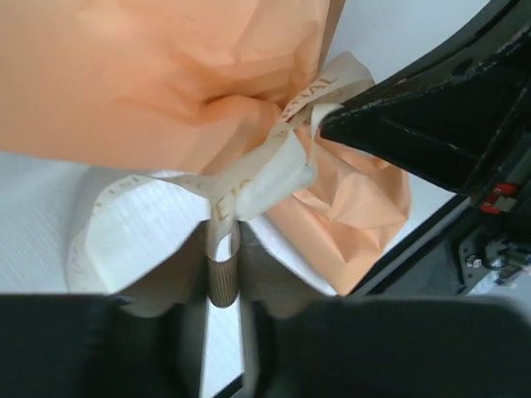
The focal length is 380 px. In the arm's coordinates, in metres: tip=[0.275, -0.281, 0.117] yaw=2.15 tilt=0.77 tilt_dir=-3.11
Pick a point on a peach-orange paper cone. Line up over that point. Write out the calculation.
Peach-orange paper cone: pixel (125, 58)
Going straight down, the gripper lands at: (151, 176)
Gap right in the picture ≈ -0.026 m
Gap up in the picture ≈ 0.066 m
Picture right, in the arm's axes = (cos(yaw), sin(yaw)) = (cos(2.15), sin(2.15)) = (-0.547, 0.837)
Picture up, in the arm's axes = (-sin(yaw), cos(yaw)) = (-0.837, -0.547)
Move = gap right × picture right + gap up × picture up = -0.026 × (-0.547, 0.837) + 0.066 × (-0.837, -0.547) = (-0.041, -0.058) m
Target = tip + move = (0.275, -0.281) + (-0.041, -0.058) = (0.234, -0.339) m
Distance to move = √((-0.041)² + (-0.058)²) = 0.071 m
Lined up already (within 0.02 m)? 0.071 ≥ 0.02, so no
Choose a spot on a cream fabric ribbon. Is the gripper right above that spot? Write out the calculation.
Cream fabric ribbon: pixel (278, 169)
Going straight down, the gripper lands at: (151, 176)
Gap right in the picture ≈ 0.028 m
Gap up in the picture ≈ 0.021 m
Picture right, in the arm's axes = (cos(yaw), sin(yaw)) = (cos(2.15), sin(2.15)) = (-0.547, 0.837)
Picture up, in the arm's axes = (-sin(yaw), cos(yaw)) = (-0.837, -0.547)
Move = gap right × picture right + gap up × picture up = 0.028 × (-0.547, 0.837) + 0.021 × (-0.837, -0.547) = (-0.033, 0.012) m
Target = tip + move = (0.275, -0.281) + (-0.033, 0.012) = (0.242, -0.269) m
Distance to move = √((-0.033)² + 0.012²) = 0.035 m
Lined up (within 0.02 m)? 0.035 ≥ 0.02, so no
